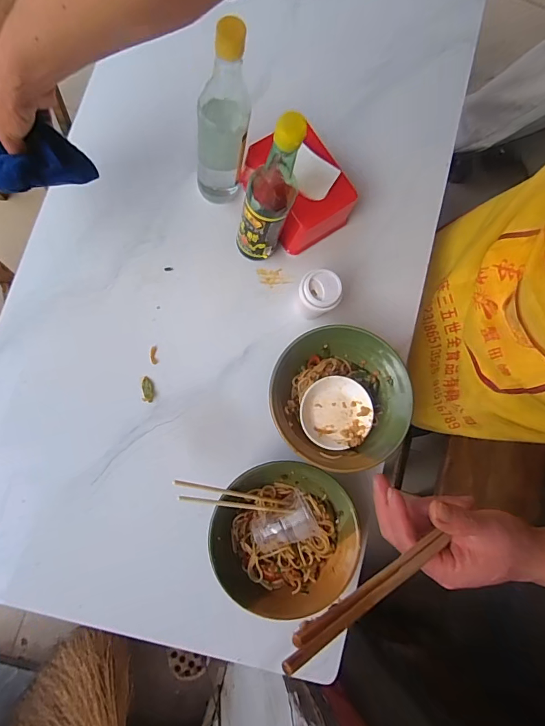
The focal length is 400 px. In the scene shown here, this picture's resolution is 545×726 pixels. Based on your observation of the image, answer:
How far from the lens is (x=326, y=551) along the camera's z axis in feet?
1.710

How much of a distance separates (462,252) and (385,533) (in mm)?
539

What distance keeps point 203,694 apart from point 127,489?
34.98 inches

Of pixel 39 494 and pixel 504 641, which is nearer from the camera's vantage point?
pixel 39 494

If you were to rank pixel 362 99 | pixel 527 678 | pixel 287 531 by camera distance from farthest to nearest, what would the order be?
pixel 527 678
pixel 362 99
pixel 287 531

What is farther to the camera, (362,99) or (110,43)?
(362,99)

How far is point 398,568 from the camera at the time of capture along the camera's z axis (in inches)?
11.33

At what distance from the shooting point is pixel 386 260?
0.645 metres

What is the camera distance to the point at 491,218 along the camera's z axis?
677 mm

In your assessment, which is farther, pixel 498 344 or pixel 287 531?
pixel 498 344

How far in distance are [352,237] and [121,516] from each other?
54.1 centimetres

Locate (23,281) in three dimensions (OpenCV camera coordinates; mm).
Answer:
(-355, -115, 539)

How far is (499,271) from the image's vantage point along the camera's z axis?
0.625 metres

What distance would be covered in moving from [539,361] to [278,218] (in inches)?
15.52

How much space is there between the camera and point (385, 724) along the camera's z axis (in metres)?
0.644

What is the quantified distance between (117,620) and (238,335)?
1.407ft

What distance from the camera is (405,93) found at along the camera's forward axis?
0.741 metres

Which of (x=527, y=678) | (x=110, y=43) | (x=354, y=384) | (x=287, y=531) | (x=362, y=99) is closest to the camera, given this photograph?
(x=110, y=43)

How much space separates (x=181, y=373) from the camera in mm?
572

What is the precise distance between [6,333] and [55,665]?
94.4cm

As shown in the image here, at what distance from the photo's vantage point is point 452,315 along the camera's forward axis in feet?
2.399

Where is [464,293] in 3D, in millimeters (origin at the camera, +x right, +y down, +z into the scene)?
(316, -114, 711)

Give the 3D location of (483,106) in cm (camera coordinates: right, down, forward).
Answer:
(57.9, -71.1, 122.0)
